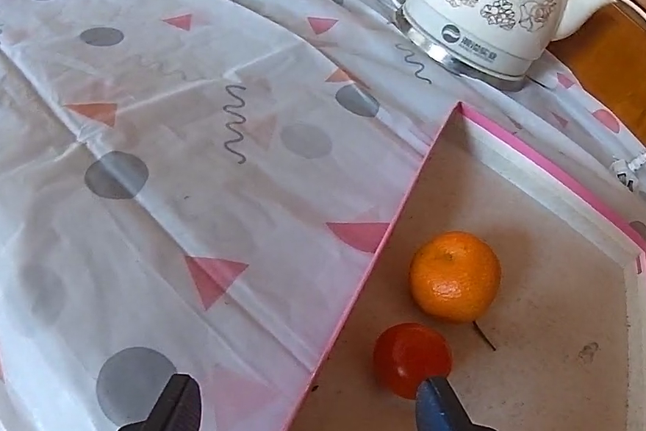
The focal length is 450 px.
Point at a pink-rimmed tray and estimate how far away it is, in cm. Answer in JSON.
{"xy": [573, 380], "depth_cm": 20.8}
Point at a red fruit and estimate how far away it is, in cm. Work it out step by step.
Pixel: (410, 354)
Opposite edges: (377, 380), (441, 335)
Apparent span = √((441 − 377)² + (380 − 335)²) = 78 px
Physical span ≈ 3.0 cm
Distance from the camera = focal length × physical span ÷ apparent span = 450 × 3.0 ÷ 78 = 17.3 cm
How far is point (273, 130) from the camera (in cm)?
24.9
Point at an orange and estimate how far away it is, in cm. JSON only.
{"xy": [455, 273], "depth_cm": 17.8}
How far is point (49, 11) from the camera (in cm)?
26.3
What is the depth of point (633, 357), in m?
0.229
